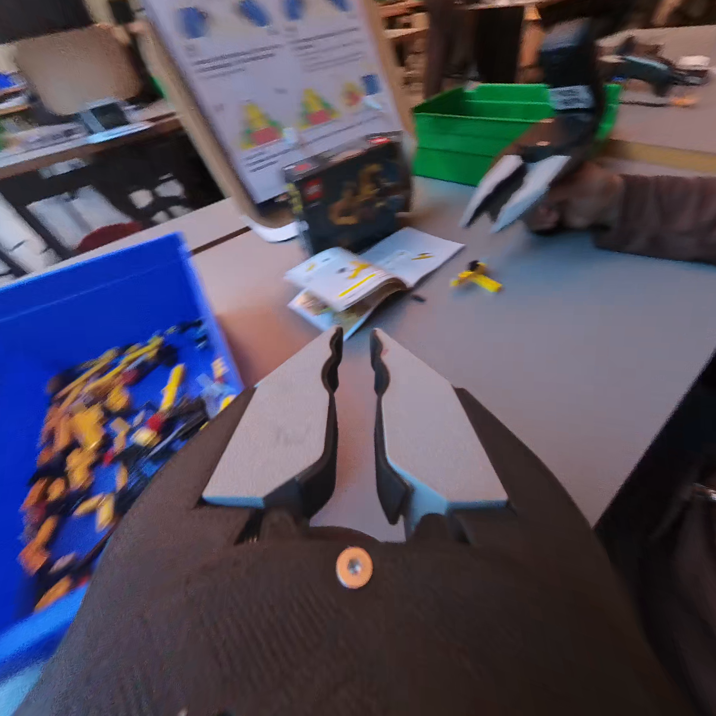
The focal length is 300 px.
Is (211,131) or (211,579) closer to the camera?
(211,579)

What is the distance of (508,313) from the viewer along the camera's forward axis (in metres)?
0.33

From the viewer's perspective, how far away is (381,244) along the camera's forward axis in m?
0.44

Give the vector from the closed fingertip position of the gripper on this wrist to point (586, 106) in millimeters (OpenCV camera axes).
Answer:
(240, -249, 163)

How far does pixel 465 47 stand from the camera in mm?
2545

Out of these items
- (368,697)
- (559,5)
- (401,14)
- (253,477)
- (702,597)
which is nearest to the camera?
(368,697)

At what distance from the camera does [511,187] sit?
36.1cm

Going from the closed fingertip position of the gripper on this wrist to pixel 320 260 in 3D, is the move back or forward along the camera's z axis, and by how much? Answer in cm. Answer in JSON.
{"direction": "forward", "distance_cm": 20.7}

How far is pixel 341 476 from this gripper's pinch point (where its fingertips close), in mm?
136

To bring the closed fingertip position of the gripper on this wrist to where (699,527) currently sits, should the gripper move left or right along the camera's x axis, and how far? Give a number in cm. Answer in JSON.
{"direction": "right", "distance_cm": 25.7}

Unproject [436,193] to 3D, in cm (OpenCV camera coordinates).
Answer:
(13.9, -29.4, 53.6)

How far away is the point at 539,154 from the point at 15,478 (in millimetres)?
593

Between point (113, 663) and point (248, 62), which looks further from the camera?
point (248, 62)

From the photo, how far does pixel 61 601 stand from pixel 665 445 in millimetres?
460

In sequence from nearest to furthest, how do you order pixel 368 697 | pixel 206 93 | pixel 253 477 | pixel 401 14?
pixel 368 697
pixel 253 477
pixel 206 93
pixel 401 14

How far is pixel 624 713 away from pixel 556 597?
13 mm

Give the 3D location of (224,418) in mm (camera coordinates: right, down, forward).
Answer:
(-37, 17, 83)

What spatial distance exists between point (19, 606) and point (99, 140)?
5.344 feet

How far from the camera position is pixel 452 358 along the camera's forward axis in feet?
0.97

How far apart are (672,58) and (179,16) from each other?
1.29 meters

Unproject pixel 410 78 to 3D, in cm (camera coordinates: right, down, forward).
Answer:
(73.2, -393.1, 422.5)

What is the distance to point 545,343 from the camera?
296 mm

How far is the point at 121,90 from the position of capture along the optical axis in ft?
4.04

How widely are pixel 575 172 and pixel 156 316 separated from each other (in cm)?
51.0

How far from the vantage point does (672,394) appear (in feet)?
0.81

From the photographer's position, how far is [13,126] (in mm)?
1464
